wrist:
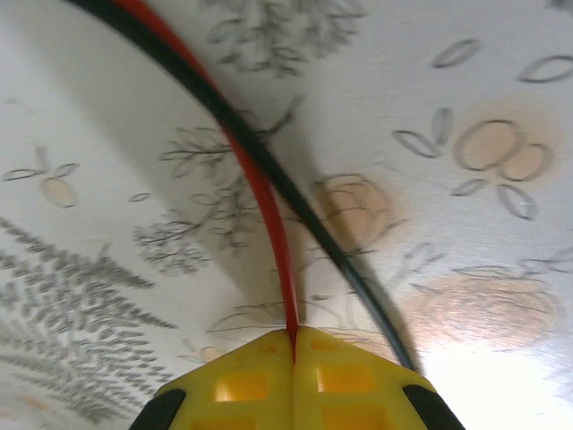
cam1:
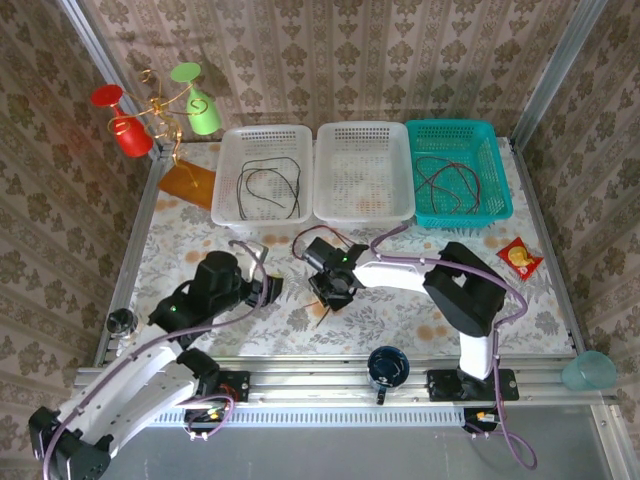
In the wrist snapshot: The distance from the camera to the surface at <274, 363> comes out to 7.3 centimetres.
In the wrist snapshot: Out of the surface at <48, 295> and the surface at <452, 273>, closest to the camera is the surface at <452, 273>.
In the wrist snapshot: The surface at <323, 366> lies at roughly 7.1 centimetres from the camera.
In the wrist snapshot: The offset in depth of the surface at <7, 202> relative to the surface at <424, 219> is 2.3 centimetres.
